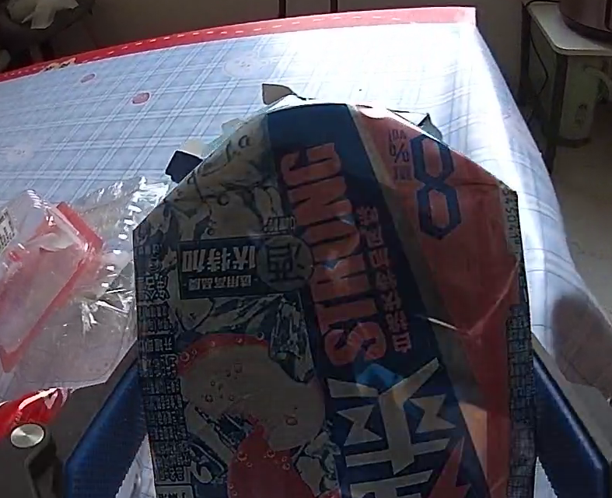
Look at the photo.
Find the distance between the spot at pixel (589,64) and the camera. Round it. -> roughly 43 in
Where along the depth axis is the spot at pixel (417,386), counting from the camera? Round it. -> roughly 4 in
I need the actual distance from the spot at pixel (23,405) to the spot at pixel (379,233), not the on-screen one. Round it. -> roughly 10 in
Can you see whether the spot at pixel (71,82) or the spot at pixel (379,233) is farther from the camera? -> the spot at pixel (71,82)
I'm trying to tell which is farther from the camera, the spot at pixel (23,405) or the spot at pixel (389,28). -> the spot at pixel (389,28)
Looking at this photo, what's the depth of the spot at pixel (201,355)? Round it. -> roughly 4 in
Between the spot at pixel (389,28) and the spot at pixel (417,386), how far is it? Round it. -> roughly 21 in
